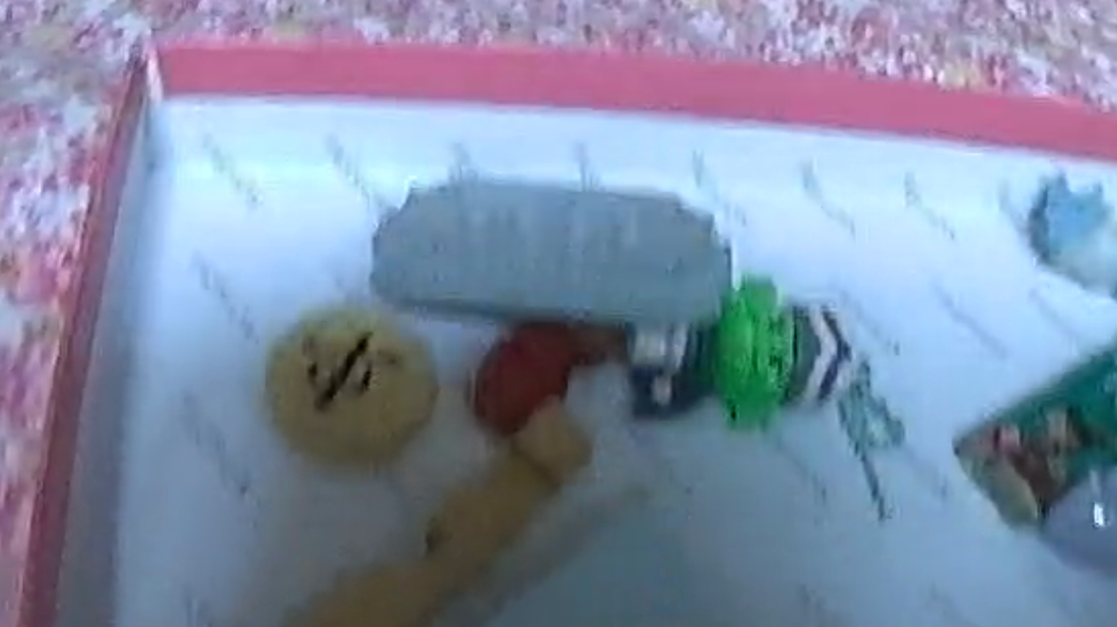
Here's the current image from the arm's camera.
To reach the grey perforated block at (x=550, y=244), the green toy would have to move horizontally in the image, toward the left.
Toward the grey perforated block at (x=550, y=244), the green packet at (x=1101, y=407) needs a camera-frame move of 0.12 m left, 0.03 m up and 0.00 m back.
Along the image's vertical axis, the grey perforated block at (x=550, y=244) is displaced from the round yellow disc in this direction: up.
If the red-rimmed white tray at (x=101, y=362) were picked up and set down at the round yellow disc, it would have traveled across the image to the right.
